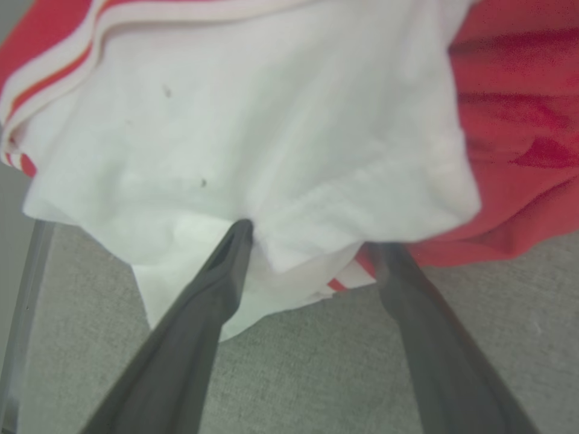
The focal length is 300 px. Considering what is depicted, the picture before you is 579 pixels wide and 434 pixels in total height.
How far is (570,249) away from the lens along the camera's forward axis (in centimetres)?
10.1

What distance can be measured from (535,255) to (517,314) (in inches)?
0.95

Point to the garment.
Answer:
(275, 120)

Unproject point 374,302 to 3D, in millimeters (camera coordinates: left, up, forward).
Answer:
(-35, -35, 118)

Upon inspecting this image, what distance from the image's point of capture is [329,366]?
12.2 centimetres

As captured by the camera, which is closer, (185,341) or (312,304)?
(185,341)

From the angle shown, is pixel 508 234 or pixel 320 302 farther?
pixel 320 302

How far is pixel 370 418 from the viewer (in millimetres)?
118

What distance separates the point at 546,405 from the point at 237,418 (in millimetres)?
127

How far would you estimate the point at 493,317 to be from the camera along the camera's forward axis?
107 millimetres

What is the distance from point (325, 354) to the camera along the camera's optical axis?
12.3 centimetres

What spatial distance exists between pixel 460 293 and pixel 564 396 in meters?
0.056

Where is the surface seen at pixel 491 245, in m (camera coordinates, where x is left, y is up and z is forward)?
(-0.072, -0.010, 0.098)

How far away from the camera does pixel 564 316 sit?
0.101m

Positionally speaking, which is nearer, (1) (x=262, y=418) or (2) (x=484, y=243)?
(2) (x=484, y=243)

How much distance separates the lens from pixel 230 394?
0.133 metres

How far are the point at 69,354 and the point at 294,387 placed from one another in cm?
12.4

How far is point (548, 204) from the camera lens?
0.087 metres
